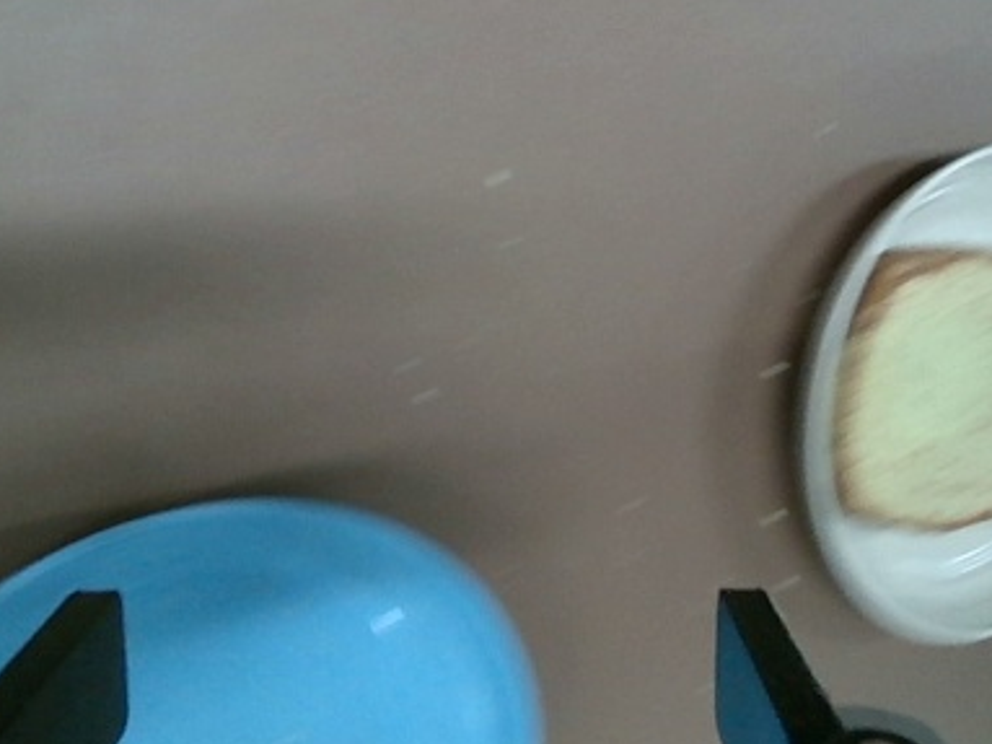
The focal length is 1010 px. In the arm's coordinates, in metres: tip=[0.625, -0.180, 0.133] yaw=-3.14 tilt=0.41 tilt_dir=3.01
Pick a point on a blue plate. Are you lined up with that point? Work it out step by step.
Blue plate: pixel (332, 685)
Spot straight below the gripper: (261, 383)
Error right in the picture ≈ 0.016 m
Error up in the picture ≈ -0.095 m
Picture right, in the arm's axes = (cos(yaw), sin(yaw)) = (cos(-3.14), sin(-3.14)) = (-1.000, -0.002)
Picture up, in the arm's axes = (-sin(yaw), cos(yaw)) = (0.002, -1.000)
Move = error right × picture right + error up × picture up = 0.016 × (-1.000, -0.002) + (-0.095) × (0.002, -1.000) = (-0.016, 0.095) m
New position = tip + move = (0.625, -0.180) + (-0.016, 0.095) = (0.609, -0.085) m
Distance to move = √((-0.016)² + 0.095²) = 0.096 m
Lined up (within 0.02 m)? 0.096 ≥ 0.02, so no
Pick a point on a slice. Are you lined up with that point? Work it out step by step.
Slice: pixel (972, 343)
Spot straight below the gripper: (261, 383)
Error right in the picture ≈ 0.265 m
Error up in the picture ≈ -0.014 m, ignoring height (the point only appears above the landing spot because of the viewpoint)
Picture right, in the arm's axes = (cos(yaw), sin(yaw)) = (cos(-3.14), sin(-3.14)) = (-1.000, -0.002)
Picture up, in the arm's axes = (-sin(yaw), cos(yaw)) = (0.002, -1.000)
Move = error right × picture right + error up × picture up = 0.265 × (-1.000, -0.002) + (-0.014) × (0.002, -1.000) = (-0.265, 0.013) m
New position = tip + move = (0.625, -0.180) + (-0.265, 0.013) = (0.360, -0.167) m
Distance to move = √((-0.265)² + 0.013²) = 0.265 m
Lined up (within 0.02 m)? 0.265 ≥ 0.02, so no
